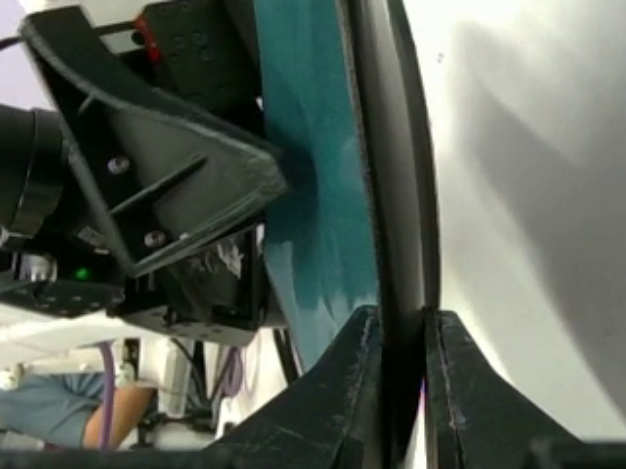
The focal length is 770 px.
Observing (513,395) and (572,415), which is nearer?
(513,395)

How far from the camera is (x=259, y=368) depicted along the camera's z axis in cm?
84.7

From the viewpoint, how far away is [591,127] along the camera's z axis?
27.6cm

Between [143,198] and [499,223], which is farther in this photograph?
[499,223]

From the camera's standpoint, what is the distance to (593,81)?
0.276m

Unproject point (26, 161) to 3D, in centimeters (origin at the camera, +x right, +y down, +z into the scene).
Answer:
(-12.4, -3.2, 35.2)

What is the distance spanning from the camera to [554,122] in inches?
11.90

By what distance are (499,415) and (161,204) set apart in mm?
205

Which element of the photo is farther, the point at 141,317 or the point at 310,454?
the point at 141,317

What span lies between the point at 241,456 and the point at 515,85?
0.951 ft

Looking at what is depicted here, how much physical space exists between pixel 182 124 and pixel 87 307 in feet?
0.718

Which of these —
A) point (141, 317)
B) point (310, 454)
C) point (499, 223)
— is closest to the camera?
point (310, 454)

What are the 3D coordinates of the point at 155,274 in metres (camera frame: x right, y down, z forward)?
(-0.092, 0.023, 0.471)

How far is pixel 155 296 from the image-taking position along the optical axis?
47.2 cm

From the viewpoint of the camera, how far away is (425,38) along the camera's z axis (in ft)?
1.456

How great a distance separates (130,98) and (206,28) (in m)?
0.067

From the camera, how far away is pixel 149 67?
29.5 centimetres

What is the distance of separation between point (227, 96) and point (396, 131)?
15.9cm

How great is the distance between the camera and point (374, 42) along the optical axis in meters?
0.143

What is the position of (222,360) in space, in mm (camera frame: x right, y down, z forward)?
(-117, 165, 1040)

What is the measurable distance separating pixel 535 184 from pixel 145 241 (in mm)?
156

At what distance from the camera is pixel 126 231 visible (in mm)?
275

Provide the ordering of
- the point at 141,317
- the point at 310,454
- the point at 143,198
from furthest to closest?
the point at 141,317 → the point at 143,198 → the point at 310,454
